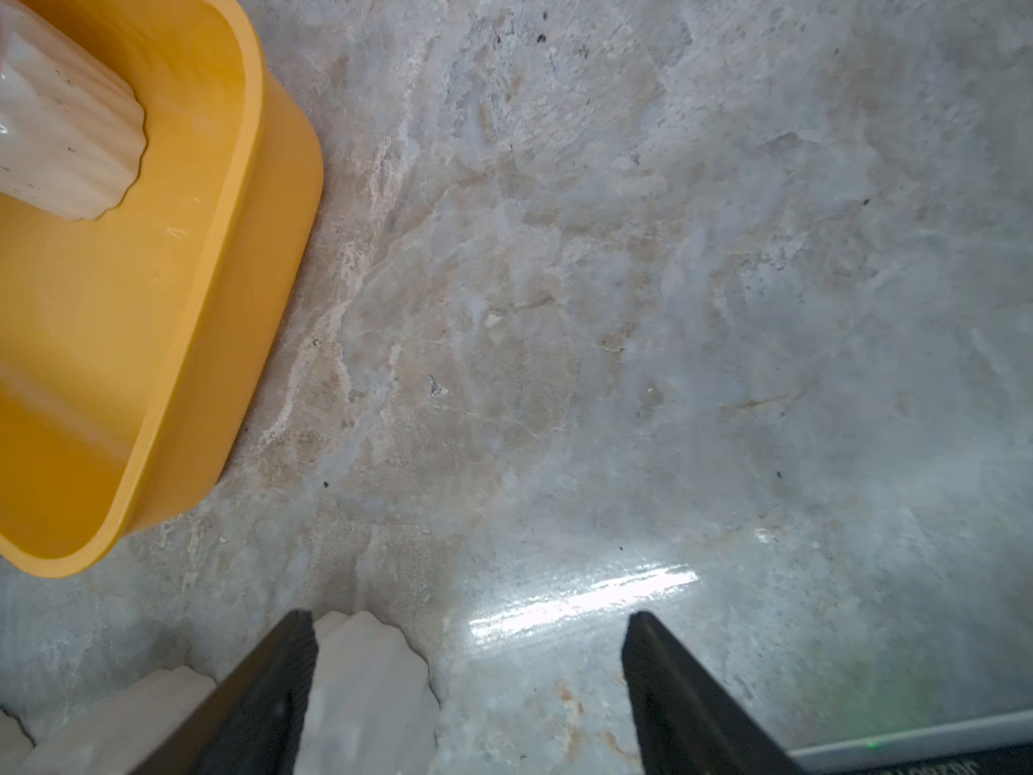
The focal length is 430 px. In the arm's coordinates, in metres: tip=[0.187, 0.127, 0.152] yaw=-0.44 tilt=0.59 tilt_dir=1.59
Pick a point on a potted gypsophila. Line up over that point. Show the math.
Potted gypsophila: at (0, 98)
Going straight down, the gripper lands at: (553, 509)
Error right in the picture ≈ -0.263 m
Error up in the picture ≈ 0.191 m
Picture right, in the arm's axes = (cos(yaw), sin(yaw)) = (cos(-0.44), sin(-0.44)) = (0.905, -0.426)
Picture up, in the arm's axes = (-sin(yaw), cos(yaw)) = (0.426, 0.905)
Move = error right × picture right + error up × picture up = -0.263 × (0.905, -0.426) + 0.191 × (0.426, 0.905) = (-0.157, 0.285) m
New position = tip + move = (0.187, 0.127) + (-0.157, 0.285) = (0.030, 0.412) m
Distance to move = √((-0.157)² + 0.285²) = 0.325 m
Lined up already (within 0.02 m)? 0.325 ≥ 0.02, so no
